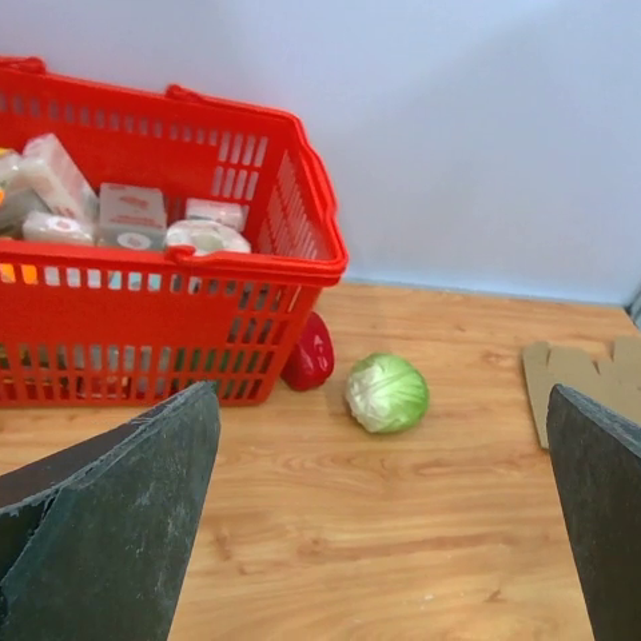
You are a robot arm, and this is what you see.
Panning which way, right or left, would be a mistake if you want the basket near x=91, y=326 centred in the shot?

Right

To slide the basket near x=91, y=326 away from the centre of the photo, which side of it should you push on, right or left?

Right

